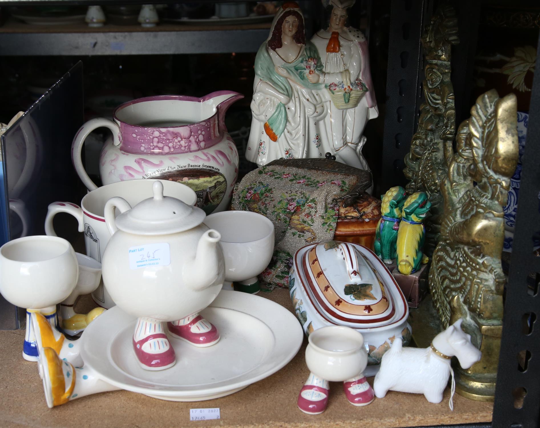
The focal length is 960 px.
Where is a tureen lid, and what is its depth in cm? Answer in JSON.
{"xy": [349, 285], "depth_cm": 111.2}
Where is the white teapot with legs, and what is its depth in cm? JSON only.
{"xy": [162, 272], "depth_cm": 103.4}
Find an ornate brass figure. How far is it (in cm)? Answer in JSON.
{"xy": [477, 234], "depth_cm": 102.8}
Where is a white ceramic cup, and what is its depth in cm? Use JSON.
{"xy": [97, 218], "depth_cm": 119.0}
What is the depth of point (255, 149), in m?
1.434
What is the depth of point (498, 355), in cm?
106.0
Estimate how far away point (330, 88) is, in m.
1.392
